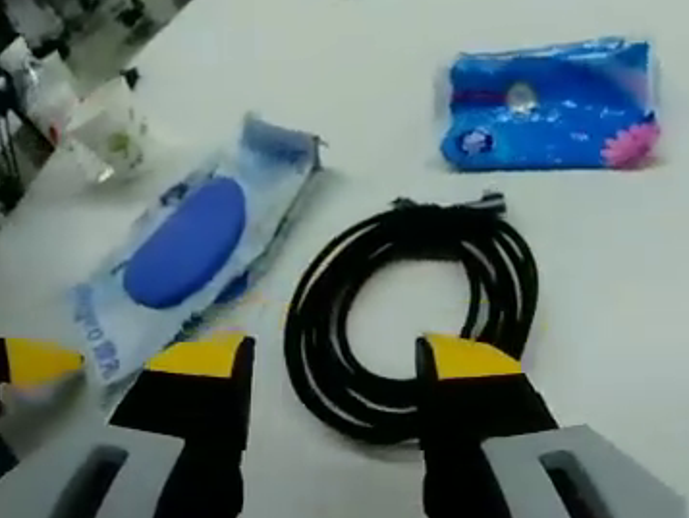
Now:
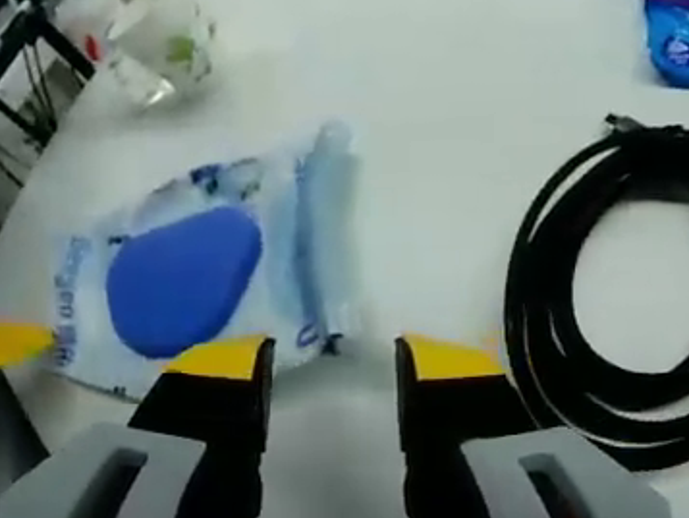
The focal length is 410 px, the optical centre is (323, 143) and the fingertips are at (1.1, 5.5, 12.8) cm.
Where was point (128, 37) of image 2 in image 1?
[81, 130]
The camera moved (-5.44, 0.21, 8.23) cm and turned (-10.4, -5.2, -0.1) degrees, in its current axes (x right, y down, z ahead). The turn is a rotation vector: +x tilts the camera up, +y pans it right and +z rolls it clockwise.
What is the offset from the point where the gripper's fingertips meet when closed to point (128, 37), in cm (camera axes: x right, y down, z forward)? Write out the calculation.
In image 1: (81, 130)
Lens distortion: too large to triangulate
Depth ≈ 24.9 cm
Right of the camera ≈ -13.3 cm
Down from the camera ≈ -7.2 cm
From the fingertips = (right, down, depth) − fingertips = (-13.3, -7.2, 24.9) − (1.1, 5.5, 12.8) = (-14.4, -12.7, 12.1) cm
Would the fingertips close on that exact spot? no
